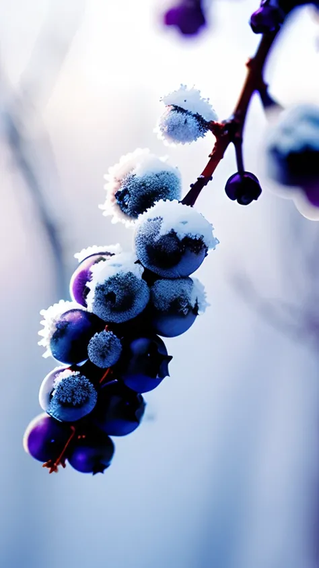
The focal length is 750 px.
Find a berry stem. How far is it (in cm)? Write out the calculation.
Position in the image: (235, 119)
Edge pixels: (191, 205), (277, 30)
Size in pixels = √((277 - 191)² + (205 - 30)²) = 195 px
True size ≈ 2.9 cm
Depth = focal length × true size / size in pixels = 750 × 2.9 / 195 = 11.2 cm
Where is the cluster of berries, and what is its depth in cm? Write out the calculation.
Position in the image: (120, 318)
Edge pixels: (50, 471), (193, 127)
Size in pixels = √((193 - 50)² + (471 - 127)²) = 373 px
True size ≈ 5.9 cm
Depth = focal length × true size / size in pixels = 750 × 5.9 / 373 = 11.9 cm
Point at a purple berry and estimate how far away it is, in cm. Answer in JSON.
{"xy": [67, 395], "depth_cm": 11.8}
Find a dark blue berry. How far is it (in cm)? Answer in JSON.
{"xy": [172, 306], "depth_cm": 11.5}
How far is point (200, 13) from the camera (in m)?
0.14
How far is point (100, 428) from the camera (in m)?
0.12
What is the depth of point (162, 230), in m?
0.11
